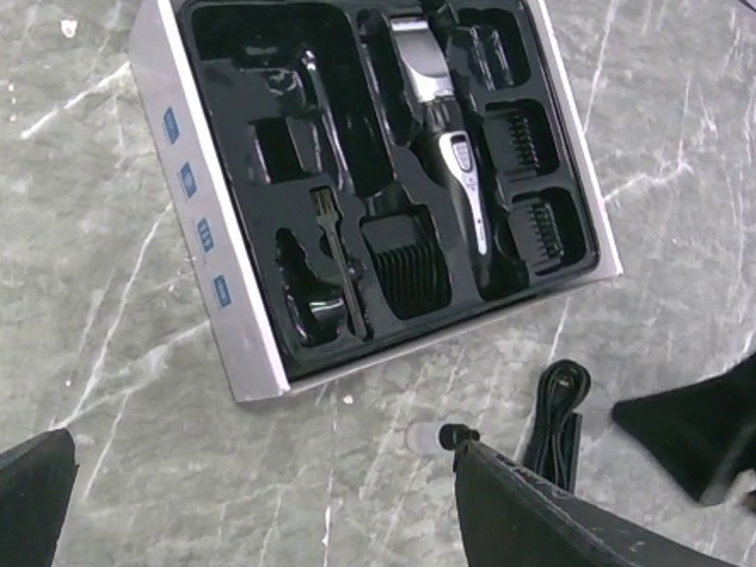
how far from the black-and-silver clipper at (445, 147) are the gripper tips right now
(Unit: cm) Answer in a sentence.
The distance from the fingertips to the black-and-silver clipper at (445, 147) is 30.9 centimetres.
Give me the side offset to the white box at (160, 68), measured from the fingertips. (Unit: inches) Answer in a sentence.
To be in line with the white box at (160, 68), the fingertips should slide 2.4 inches to the left.
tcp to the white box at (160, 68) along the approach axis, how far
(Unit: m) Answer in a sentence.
For the fingertips to be even with the white box at (160, 68), the arm must advance 0.244 metres.
